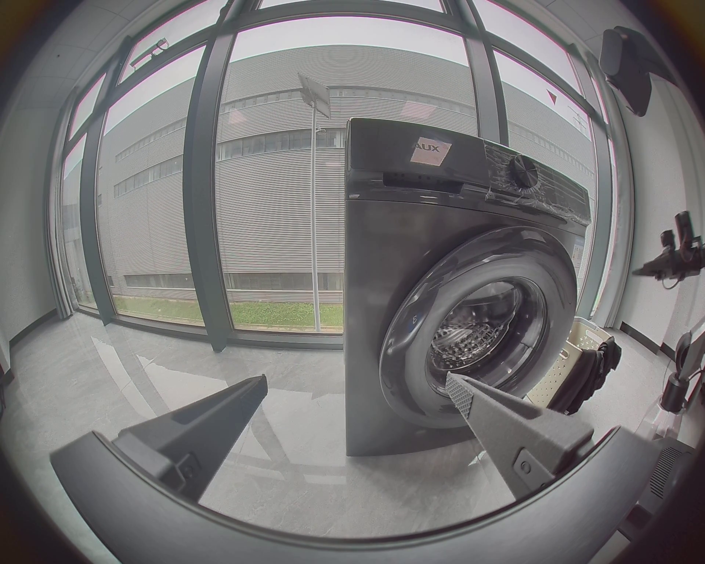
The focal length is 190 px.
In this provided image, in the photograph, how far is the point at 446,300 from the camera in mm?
266

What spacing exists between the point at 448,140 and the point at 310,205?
73.1 centimetres

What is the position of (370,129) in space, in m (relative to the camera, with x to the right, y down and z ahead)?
(0.025, -0.208, 0.215)

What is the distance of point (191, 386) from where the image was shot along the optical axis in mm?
652

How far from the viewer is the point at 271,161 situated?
30.49 inches

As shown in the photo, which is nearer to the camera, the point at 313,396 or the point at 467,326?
the point at 467,326

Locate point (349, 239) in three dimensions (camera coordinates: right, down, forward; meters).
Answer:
(-0.004, -0.060, 0.264)

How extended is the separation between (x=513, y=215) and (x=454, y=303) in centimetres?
18.1

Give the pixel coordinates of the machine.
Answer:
(470, 294)

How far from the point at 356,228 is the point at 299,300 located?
838 mm

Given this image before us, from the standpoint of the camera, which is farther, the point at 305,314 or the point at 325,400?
the point at 305,314

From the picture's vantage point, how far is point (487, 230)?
256mm

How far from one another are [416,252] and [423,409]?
32.4cm

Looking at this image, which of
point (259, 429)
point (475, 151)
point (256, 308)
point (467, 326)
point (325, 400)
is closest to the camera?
point (475, 151)

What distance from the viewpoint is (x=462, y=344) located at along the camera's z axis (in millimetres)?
430

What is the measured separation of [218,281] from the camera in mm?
912

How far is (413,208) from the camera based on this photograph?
24.8 cm

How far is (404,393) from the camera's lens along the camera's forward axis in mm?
318
